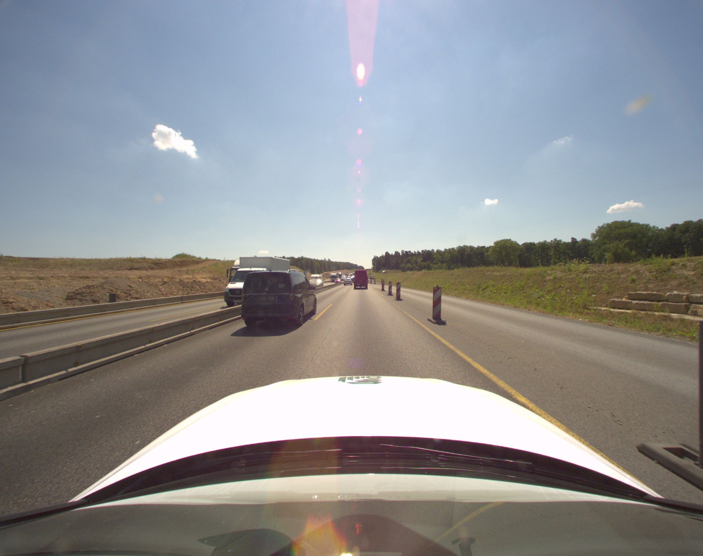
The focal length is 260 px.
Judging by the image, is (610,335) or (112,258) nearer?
(610,335)

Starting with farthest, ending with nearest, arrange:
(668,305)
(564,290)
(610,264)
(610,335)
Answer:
(610,264) → (564,290) → (668,305) → (610,335)

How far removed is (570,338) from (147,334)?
981cm

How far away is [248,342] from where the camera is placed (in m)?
6.47

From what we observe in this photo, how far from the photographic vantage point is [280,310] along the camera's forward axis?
23.2ft

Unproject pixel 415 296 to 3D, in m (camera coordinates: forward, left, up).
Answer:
(21.24, -4.76, -1.58)

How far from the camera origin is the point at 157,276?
175 ft

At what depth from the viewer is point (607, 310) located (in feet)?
37.3

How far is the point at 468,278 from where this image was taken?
30340 mm

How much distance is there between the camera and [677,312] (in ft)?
32.3

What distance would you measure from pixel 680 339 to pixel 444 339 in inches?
222

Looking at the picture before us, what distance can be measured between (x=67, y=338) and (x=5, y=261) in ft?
244

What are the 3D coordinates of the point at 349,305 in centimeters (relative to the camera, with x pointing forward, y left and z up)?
(1435, 37, -159)

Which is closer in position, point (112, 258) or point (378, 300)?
point (378, 300)

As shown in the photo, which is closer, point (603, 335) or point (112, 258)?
point (603, 335)

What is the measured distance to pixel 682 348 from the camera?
17.6 feet

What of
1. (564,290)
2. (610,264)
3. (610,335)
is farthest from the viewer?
(610,264)

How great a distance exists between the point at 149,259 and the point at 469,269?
75.7m

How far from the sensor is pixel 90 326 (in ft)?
29.2

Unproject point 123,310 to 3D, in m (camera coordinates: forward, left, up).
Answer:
(13.05, 11.57, -1.66)

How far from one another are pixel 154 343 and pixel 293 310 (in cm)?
326

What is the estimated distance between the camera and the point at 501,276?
24077mm

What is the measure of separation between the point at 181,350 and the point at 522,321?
32.6 feet
